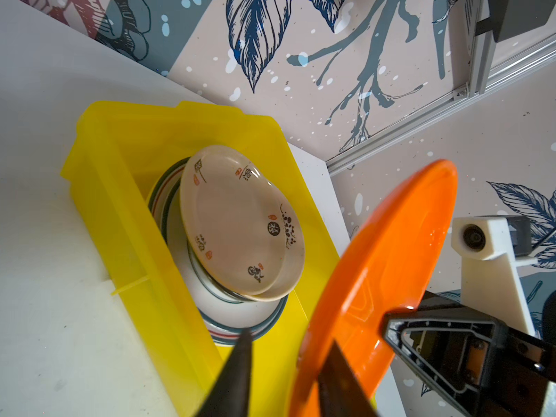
[INFO] viewer distance to the spot at pixel (118, 177): 144 mm
[INFO] the stacked plates at (240, 223) camera depth: 267 mm
[INFO] distant one of the spot at pixel (106, 344), the spot at pixel (538, 99): the spot at pixel (538, 99)
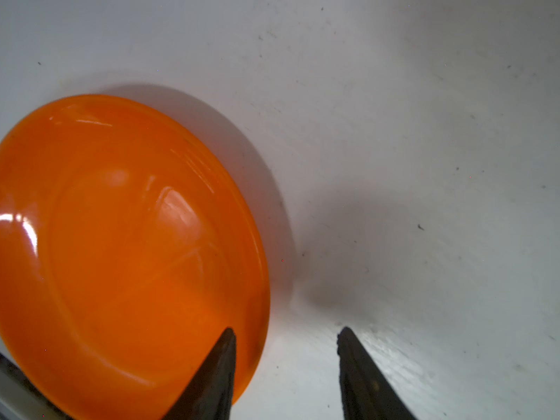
[INFO] viewer distance to the spot at pixel (553, 144): 81 mm
[INFO] the orange plate at (113, 237) camera depth: 115 mm
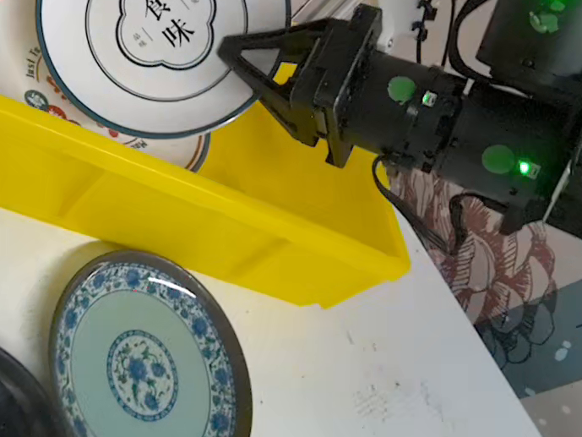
[INFO] viewer distance to the white plate at (163, 8): 393 mm
[INFO] the spot at pixel (530, 378) camera depth: 769 mm
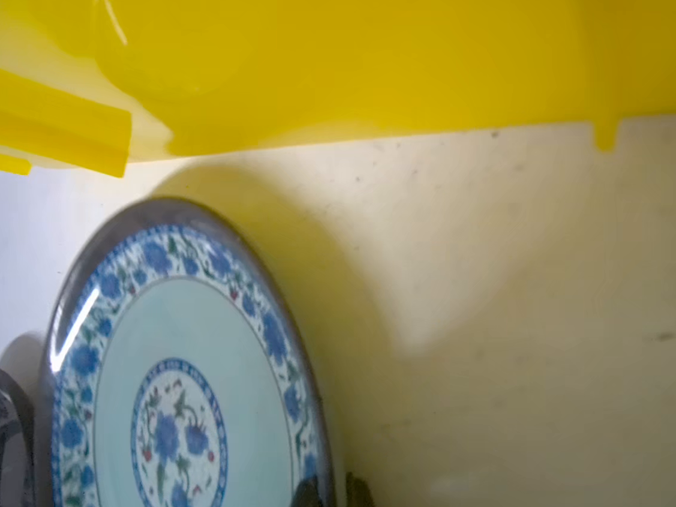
[INFO] viewer distance to the teal-patterned plate at (183, 432): 128 mm
[INFO] the spot at pixel (346, 505) camera depth: 86 mm
